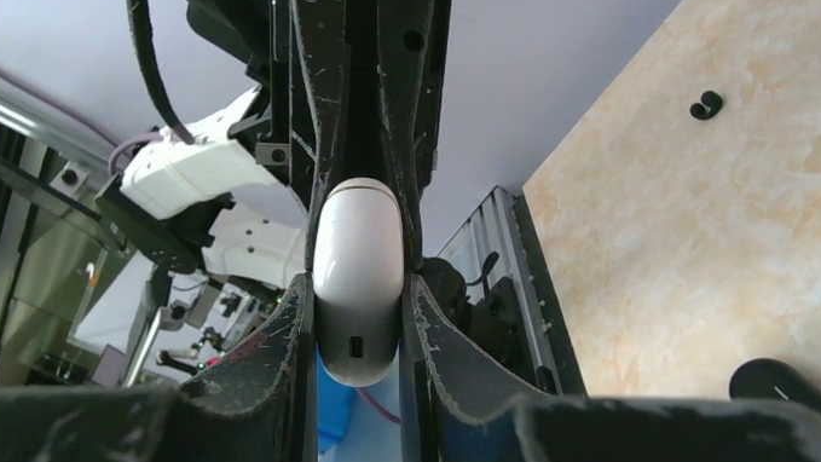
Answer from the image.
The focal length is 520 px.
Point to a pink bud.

I can't tell, because I don't see any pink bud.

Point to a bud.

(705,104)

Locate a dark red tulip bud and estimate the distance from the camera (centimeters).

I can't answer that: there isn't a dark red tulip bud in the photo.

